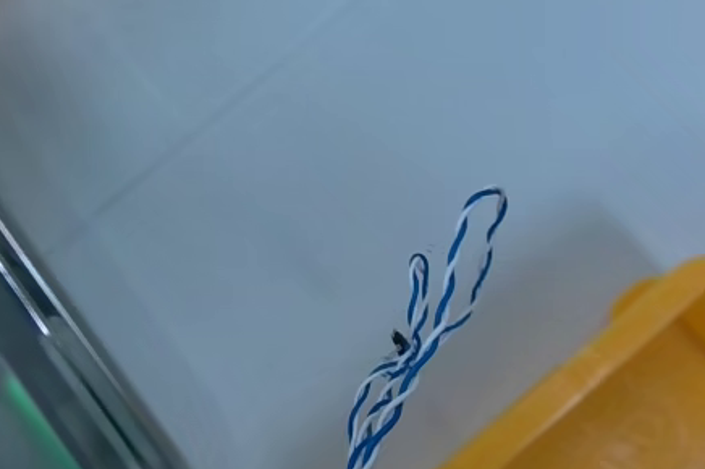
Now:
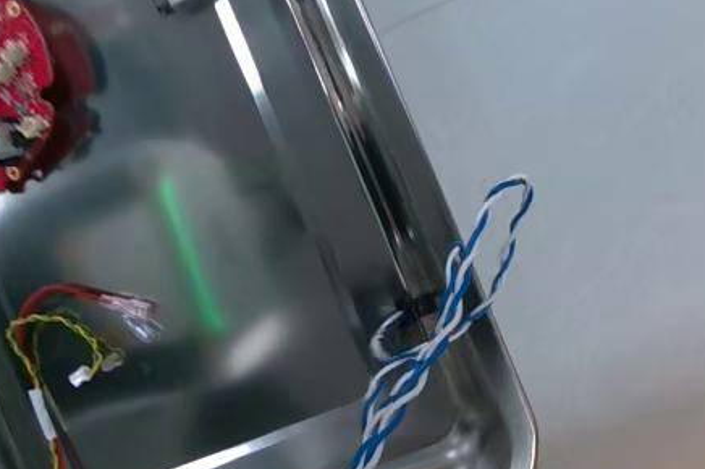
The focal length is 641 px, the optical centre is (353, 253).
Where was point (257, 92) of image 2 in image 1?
out of view
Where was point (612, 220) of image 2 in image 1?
[232, 334]
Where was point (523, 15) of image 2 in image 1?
[137, 212]
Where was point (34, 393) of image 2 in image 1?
out of view
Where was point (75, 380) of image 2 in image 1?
out of view
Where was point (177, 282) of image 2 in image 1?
out of view
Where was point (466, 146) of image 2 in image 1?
[121, 309]
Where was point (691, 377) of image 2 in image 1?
[317, 429]
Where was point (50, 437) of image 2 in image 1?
out of view
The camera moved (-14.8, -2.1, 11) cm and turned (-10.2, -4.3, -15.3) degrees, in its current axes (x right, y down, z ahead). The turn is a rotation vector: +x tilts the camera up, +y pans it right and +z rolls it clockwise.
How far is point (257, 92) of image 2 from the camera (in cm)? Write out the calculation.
In image 1: out of view, so can't triangulate
Depth by eye ≈ 27.3 cm
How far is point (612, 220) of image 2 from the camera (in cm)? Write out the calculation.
In image 1: (232, 334)
Lens distortion: small
Corrected for the turn = (232, 334) rotated by (10.2, 4.3, 15.3) degrees = (279, 193)
Disparity in x = 279 - 612 = -333 px
Pixels from centre = 279 - 353 = -74 px
Depth = (focal length × move right - pixels from centre × move ahead) / disparity = (641 × (-14.8) - (-74) × 11) / (-333) = (-9486.8 - (-814)) / (-333) = -8672.8 / (-333) = 26.0 cm
